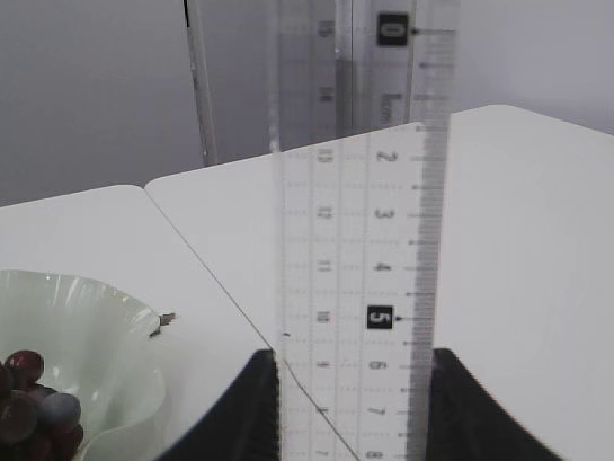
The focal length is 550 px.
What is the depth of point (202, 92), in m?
1.06
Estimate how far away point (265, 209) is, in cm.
58.9
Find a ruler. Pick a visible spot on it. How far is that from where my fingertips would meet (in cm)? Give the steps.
Where the fingertips would meet: at (349, 365), depth ≈ 12.1 cm
Ruler: at (361, 73), depth ≈ 8.9 cm
Ahead = object depth - fingertip depth = 8.9 - 12.1 = -3.2 cm
Right of the fingertips ≈ 0.2 cm
Down from the fingertips ≈ -5.4 cm
Distance = sqrt(ahead^2 + right^2 + down^2) = sqrt((-3.2)^2 + 0.2^2 + (-5.4)^2) = 6.3 cm
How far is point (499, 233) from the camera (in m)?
0.54
